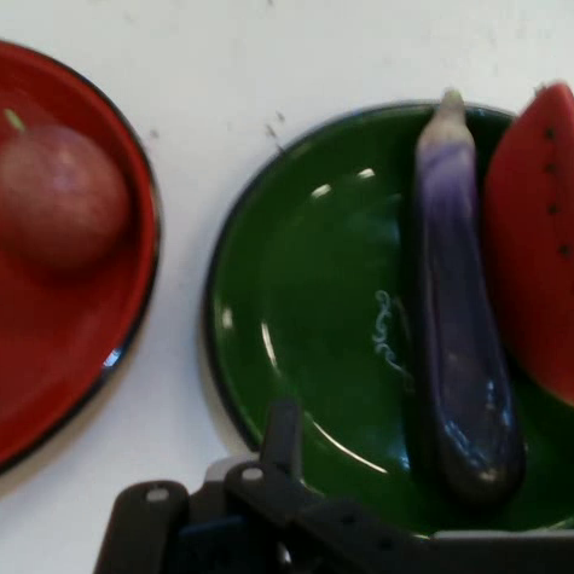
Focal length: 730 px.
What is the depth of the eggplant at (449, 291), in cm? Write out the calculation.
Physical span ≈ 18.0 cm
Opposite edges: (423, 131), (485, 504)
Span in the image = √((485 - 423)² + (504 - 131)²) = 378 px
Depth = focal length · physical span / span in the image = 730 · 18.0 / 378 = 34.8 cm
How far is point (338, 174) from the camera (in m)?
0.376
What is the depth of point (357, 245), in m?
0.371
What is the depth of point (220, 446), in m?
0.334
